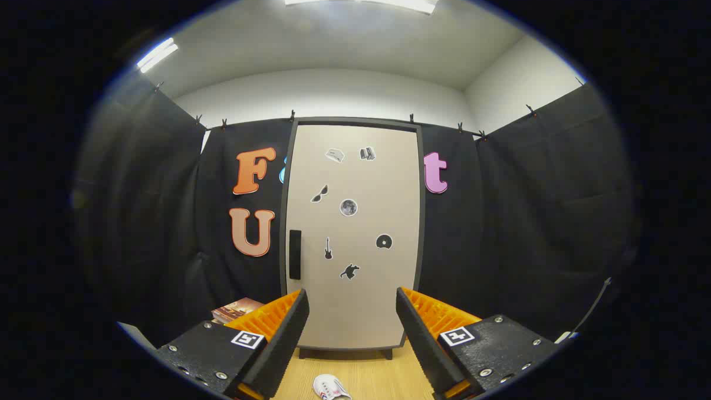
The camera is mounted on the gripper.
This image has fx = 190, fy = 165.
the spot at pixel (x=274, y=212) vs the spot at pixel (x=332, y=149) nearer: The spot at pixel (x=332, y=149)
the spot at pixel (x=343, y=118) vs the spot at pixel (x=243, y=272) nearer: The spot at pixel (x=343, y=118)
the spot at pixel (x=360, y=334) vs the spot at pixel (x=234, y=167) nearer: The spot at pixel (x=360, y=334)
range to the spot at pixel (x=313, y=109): 124.0 centimeters
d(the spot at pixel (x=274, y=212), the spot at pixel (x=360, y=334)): 80.5 centimeters
